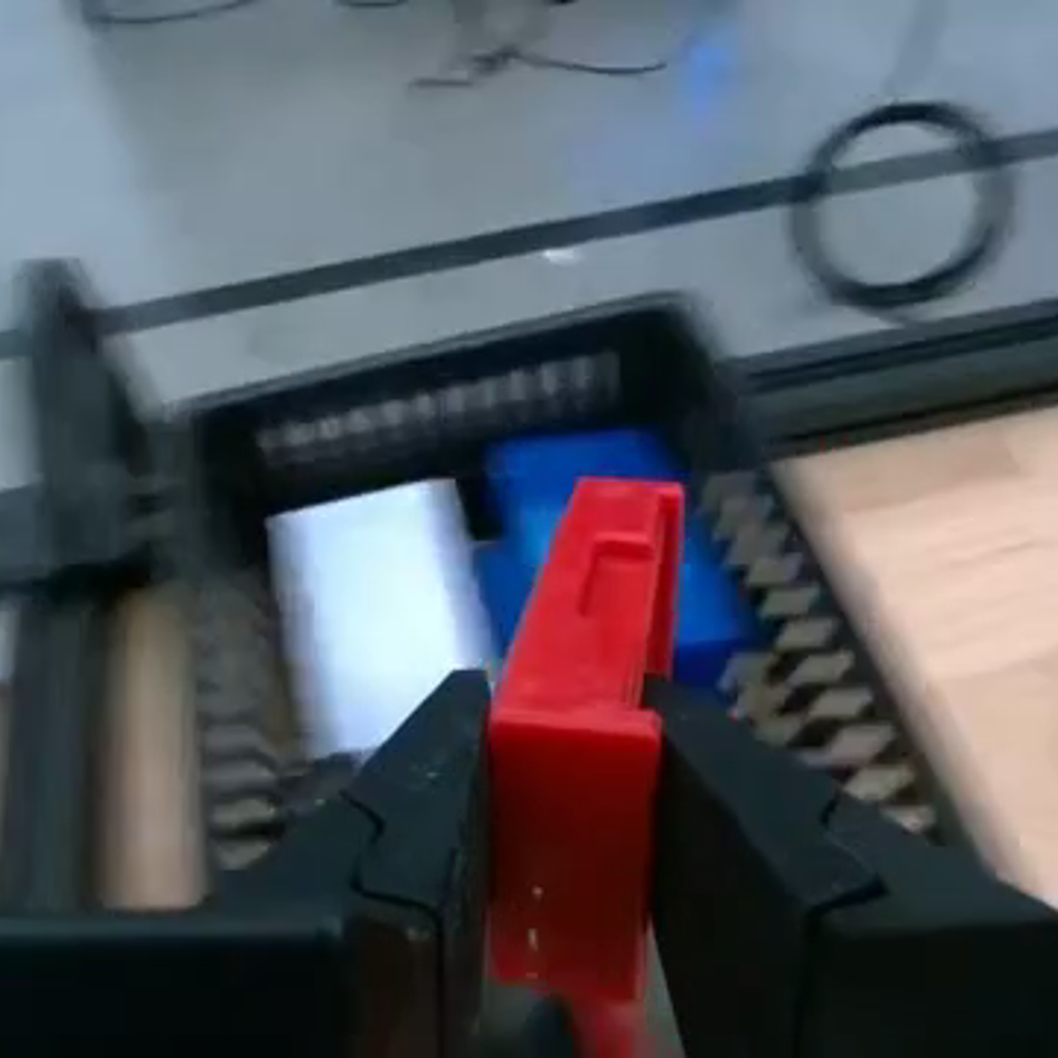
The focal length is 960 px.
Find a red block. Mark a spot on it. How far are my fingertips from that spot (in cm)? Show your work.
Where the fingertips would meet: pixel (550, 705), depth ≈ 11.0 cm
Red block: pixel (577, 745), depth ≈ 8.5 cm
Forward = object depth - fingertip depth = 8.5 - 11.0 = -2.5 cm
Right of the fingertips ≈ 0.0 cm
Down from the fingertips ≈ -0.1 cm
Straight-line distance = √(forward² + right² + down²) = √((-2.5)² + 0.0² + (-0.1)²) = 2.5 cm
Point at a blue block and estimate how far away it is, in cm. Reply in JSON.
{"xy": [536, 465], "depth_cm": 20.1}
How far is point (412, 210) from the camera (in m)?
1.64
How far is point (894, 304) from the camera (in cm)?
137.3
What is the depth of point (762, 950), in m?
0.07
